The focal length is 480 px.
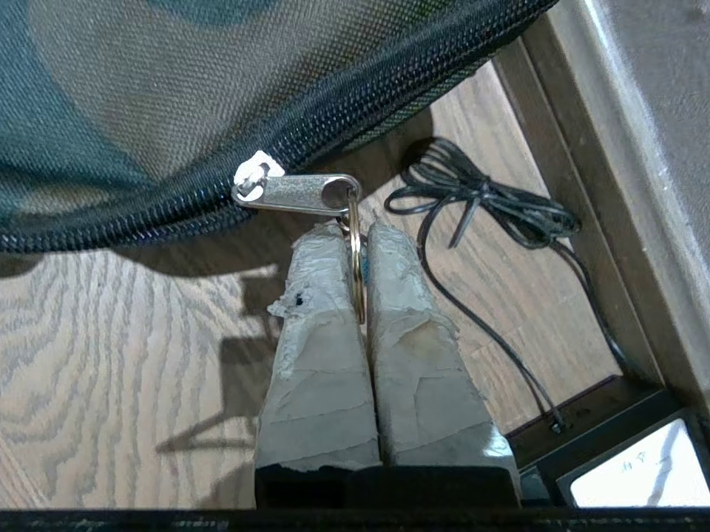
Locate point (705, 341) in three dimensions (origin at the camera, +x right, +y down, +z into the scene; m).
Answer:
(0.189, 0.041, 0.272)

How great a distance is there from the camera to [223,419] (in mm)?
283

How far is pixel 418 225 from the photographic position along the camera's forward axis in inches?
11.78

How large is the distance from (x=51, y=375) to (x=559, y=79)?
33.0 centimetres

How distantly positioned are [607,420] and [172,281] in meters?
0.27

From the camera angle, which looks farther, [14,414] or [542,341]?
[542,341]

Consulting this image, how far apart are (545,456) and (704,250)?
5.53 inches

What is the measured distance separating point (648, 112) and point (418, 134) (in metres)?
0.12

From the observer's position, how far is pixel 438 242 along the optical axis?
30.1 centimetres

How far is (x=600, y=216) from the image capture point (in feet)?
0.95

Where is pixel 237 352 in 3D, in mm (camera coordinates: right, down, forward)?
(-71, 52, 280)

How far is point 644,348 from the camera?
0.31 m

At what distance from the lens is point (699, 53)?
206 millimetres

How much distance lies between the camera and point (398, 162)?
292 mm

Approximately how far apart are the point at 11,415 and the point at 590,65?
36.8cm

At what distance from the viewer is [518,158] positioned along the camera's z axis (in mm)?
304

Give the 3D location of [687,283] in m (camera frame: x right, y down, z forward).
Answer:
(0.175, 0.009, 0.265)

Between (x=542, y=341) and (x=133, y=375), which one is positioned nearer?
(x=133, y=375)

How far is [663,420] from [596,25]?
0.22m

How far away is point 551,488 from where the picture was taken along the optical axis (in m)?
0.28
